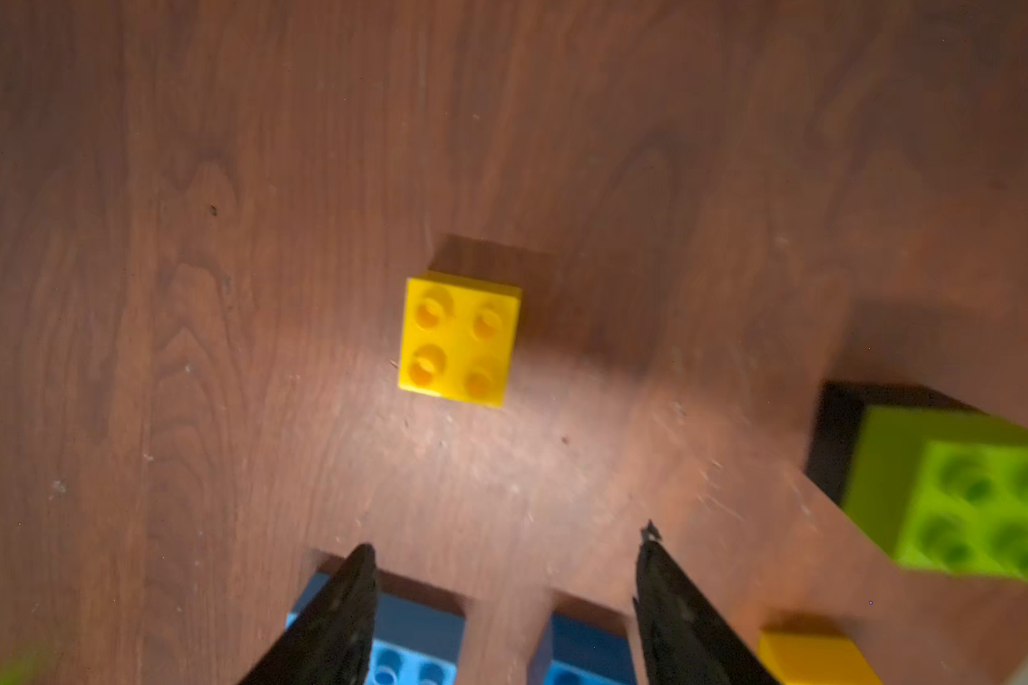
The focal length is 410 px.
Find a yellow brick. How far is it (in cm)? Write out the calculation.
Position in the image: (459, 311)
Endpoints: (403, 328), (512, 348)
Span in pixels = √((512 − 403)² + (348 − 328)²) = 111 px
Real span ≈ 3.1 cm
Distance from the camera = focal length × real span ÷ span in pixels = 410 × 3.1 ÷ 111 = 11.5 cm
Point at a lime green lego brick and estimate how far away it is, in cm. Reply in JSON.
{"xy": [964, 492], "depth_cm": 9.5}
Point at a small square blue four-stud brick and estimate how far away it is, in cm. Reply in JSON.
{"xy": [581, 673], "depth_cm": 14.3}
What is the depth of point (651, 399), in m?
0.14
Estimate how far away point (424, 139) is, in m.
0.12
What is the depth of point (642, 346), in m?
0.13
